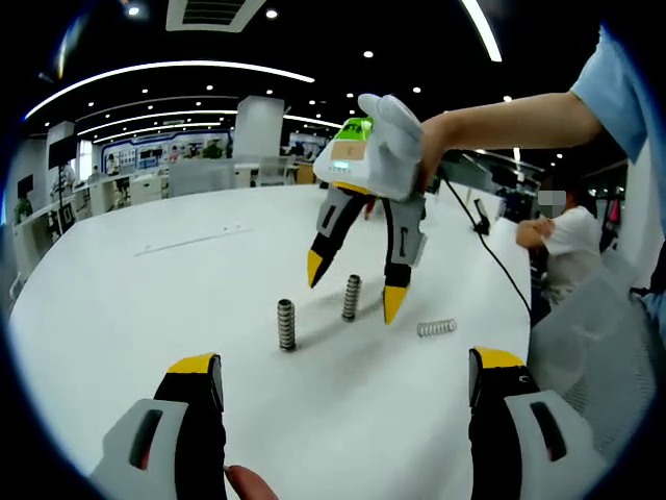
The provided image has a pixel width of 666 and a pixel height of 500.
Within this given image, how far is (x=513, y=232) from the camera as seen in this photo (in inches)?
36.60

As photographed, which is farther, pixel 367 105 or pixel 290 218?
pixel 290 218

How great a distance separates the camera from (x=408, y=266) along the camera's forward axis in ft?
0.659

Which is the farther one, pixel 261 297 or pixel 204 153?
pixel 204 153

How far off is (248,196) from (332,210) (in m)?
0.738

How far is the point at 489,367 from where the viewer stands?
0.243 feet

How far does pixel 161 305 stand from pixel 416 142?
0.330 m

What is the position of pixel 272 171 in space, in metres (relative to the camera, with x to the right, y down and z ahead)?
(-0.999, -1.161, 2.889)

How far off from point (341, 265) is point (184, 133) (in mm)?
7079

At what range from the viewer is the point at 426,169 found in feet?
0.634

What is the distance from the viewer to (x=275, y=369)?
0.582 ft

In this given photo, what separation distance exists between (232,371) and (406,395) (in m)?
0.160

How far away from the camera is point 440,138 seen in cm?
18.9

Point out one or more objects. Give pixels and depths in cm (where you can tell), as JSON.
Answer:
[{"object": "seated person", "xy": [561, 229]}, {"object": "loose spring", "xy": [438, 327], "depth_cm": 24.4}]

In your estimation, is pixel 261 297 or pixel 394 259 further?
pixel 261 297

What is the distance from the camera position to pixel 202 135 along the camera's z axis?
478.4 centimetres

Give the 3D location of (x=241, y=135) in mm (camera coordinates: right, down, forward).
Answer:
(-2475, -2884, 4496)

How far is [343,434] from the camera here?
0.414ft
